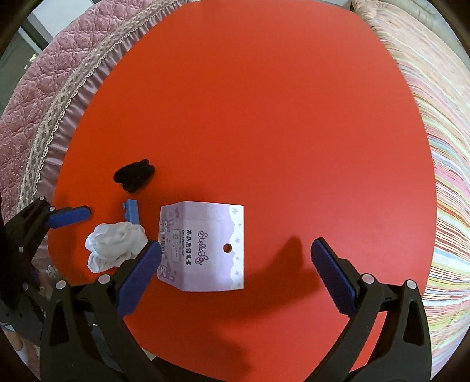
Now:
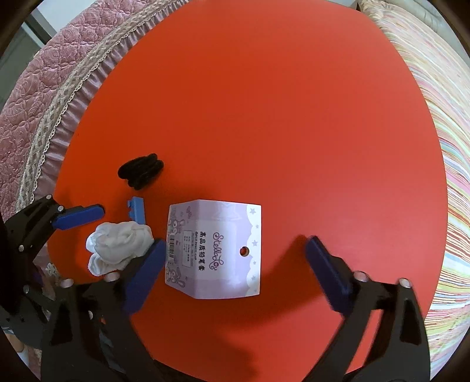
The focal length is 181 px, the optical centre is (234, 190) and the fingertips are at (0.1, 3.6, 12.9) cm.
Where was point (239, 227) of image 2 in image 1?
[222, 226]
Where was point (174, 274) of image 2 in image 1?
[165, 269]
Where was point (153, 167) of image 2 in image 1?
[145, 171]
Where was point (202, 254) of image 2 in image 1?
[188, 250]
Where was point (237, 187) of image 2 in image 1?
[222, 189]
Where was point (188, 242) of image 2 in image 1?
[176, 239]
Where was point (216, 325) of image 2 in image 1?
[206, 317]
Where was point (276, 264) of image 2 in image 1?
[260, 261]
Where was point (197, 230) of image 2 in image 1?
[184, 228]
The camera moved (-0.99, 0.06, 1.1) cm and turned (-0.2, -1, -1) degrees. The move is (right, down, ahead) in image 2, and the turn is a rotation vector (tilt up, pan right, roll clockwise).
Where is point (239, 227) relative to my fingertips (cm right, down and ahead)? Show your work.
Same point in image 1: (222, 226)
Lens distortion: small
With the camera's turn undone = (222, 226) rotated by (0.2, 1, 1) degrees = (225, 225)
Parallax in x = 225 - 239 = -14 px
Pixels from centre = 225 - 234 = -9 px
Depth = (focal length * move right - pixels from centre * move ahead) / parallax = (181 * (-0.99) - (-9) * 1.1) / (-14) = (-179.19 - (-9.9)) / (-14) = -169.29 / (-14) = 12.1 cm
Right of the camera = (x - centre x) * depth / focal length = (239 - 234) * 12.1 / 181 = 0.3 cm
Down from the camera = (y - centre y) * depth / focal length = (227 - 190) * 12.1 / 181 = 2.5 cm
Offset = (right, down, depth) - fingertips = (0.3, 2.5, 12.1) - (0.1, 3.6, 12.9) = (0.2, -1.1, -0.8) cm
Is that point where the fingertips would close? maybe
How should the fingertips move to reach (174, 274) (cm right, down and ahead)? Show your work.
Same point in image 1: (165, 269)
Lens distortion: too large to triangulate
Depth: about 11.7 cm
Right of the camera: about -4.4 cm
Down from the camera: about 6.1 cm
Offset = (right, down, depth) - fingertips = (-4.4, 6.1, 11.7) - (0.1, 3.6, 12.9) = (-4.5, 2.5, -1.2) cm
Is that point where the fingertips would close? no
